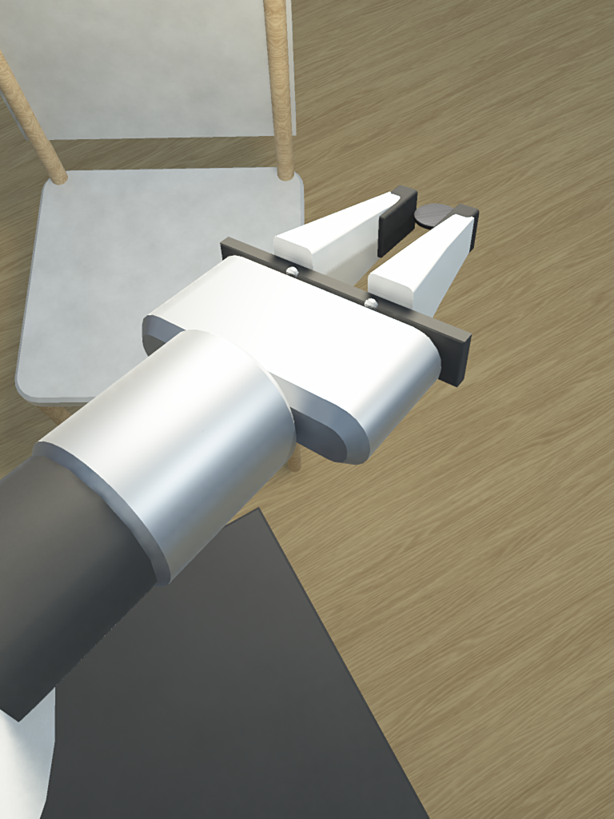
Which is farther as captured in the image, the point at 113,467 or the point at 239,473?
the point at 239,473

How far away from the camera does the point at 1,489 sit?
0.17 meters

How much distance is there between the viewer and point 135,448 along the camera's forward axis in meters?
0.17

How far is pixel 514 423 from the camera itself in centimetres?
148.4

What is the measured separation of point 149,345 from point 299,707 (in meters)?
0.35

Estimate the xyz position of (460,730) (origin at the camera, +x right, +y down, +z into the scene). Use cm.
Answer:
(28.5, 59.7, 128.3)

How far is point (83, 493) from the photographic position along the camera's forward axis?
16.8cm

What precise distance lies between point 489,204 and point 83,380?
110.5 centimetres

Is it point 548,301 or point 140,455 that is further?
point 548,301

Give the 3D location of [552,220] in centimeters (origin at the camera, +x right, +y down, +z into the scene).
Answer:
(59.0, -45.4, 165.5)

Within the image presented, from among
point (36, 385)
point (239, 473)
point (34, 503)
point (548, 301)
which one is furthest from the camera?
point (548, 301)

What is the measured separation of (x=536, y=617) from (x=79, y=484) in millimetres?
1340

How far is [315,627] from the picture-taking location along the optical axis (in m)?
0.51

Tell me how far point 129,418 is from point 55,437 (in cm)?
1.9

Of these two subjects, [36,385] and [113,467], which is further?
[36,385]

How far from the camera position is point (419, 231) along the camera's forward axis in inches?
64.94

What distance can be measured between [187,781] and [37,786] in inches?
13.82

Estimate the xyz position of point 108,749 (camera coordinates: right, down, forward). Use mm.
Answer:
(-139, 237, 481)

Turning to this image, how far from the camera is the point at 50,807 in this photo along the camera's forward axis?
470 millimetres

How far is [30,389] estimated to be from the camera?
3.376ft

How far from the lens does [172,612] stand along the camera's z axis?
0.51m

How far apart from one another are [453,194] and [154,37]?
96.5 cm

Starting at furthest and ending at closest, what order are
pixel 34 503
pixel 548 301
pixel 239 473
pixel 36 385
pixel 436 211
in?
pixel 548 301, pixel 36 385, pixel 436 211, pixel 239 473, pixel 34 503
